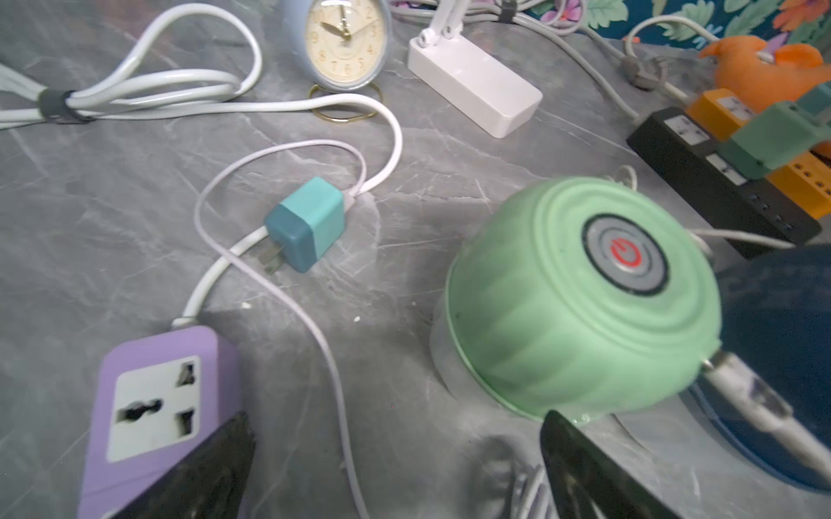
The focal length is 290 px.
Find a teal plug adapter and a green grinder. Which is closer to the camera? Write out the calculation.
Teal plug adapter: at (307, 222), depth ~ 17.0 cm
Green grinder: at (578, 319), depth ~ 8.6 cm
Depths: 8.6 < 17.0
Closer to the camera: green grinder
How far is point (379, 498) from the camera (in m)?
0.15
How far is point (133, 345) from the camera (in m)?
0.14
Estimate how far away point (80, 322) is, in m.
0.17
